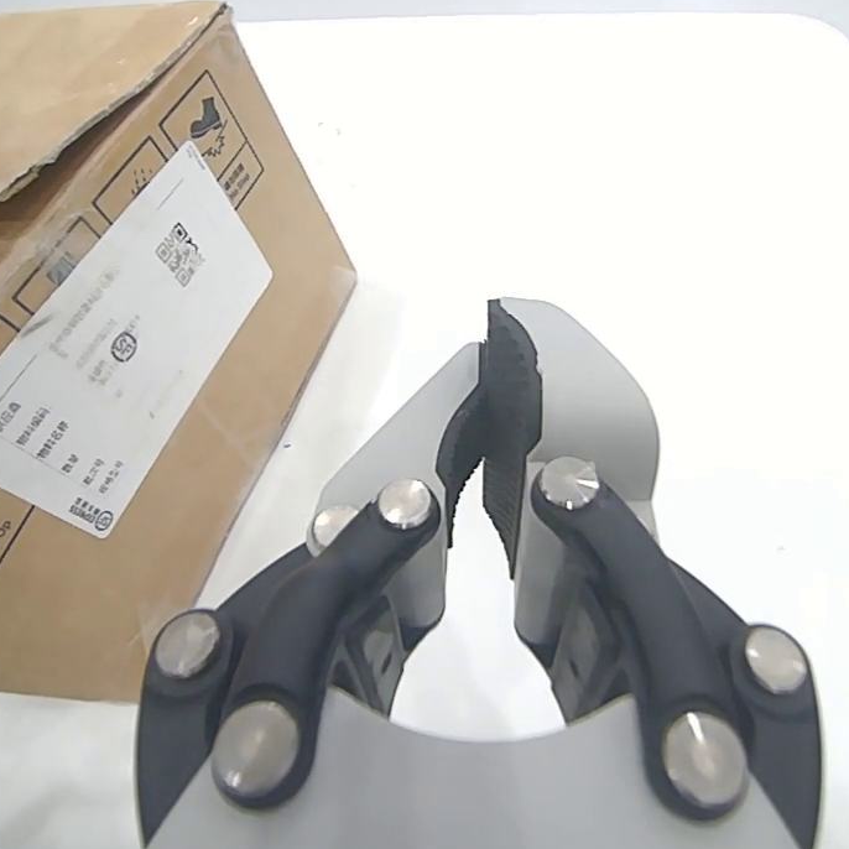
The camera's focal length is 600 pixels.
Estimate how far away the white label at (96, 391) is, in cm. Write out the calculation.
True size ≈ 12.7 cm
Edge pixels: (14, 494), (238, 216)
Size in the image = √((238 - 14)² + (494 - 216)²) = 357 px
Depth = focal length × true size / size in the image = 600 × 12.7 / 357 = 21.3 cm
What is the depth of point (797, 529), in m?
0.24
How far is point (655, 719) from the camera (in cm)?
6.1
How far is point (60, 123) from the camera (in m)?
0.19
